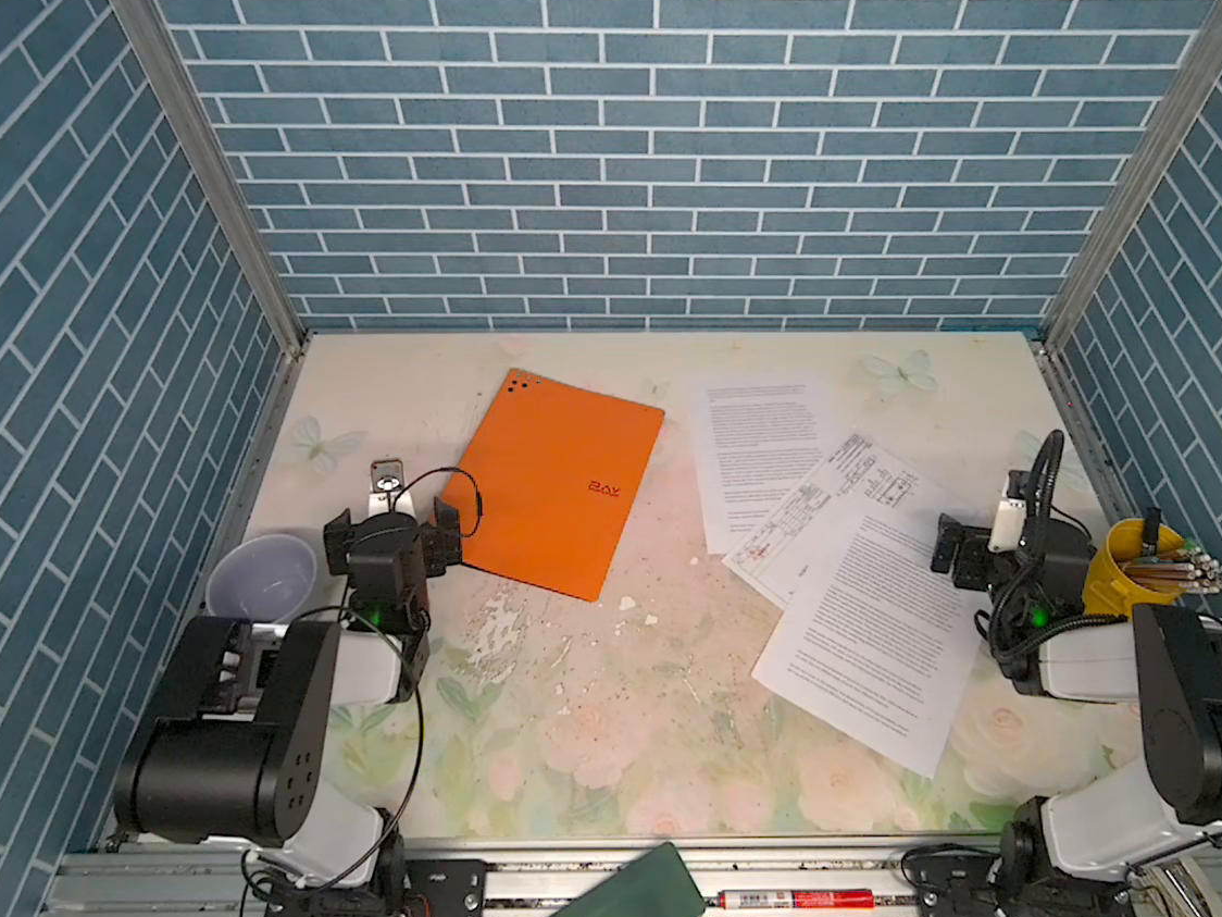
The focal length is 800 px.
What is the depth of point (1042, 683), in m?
0.69
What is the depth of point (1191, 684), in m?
0.48
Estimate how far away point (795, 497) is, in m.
1.05
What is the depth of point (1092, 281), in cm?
119.1
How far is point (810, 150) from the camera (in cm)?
104.0
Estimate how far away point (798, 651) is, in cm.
91.8
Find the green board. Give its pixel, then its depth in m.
(657, 882), 0.750 m
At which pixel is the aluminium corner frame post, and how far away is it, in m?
(1168, 152), 1.017 m
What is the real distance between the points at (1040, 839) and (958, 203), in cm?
78.5
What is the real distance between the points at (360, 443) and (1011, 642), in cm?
83.8
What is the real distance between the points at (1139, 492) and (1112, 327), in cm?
23.8
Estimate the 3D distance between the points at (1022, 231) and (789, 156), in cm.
37.1
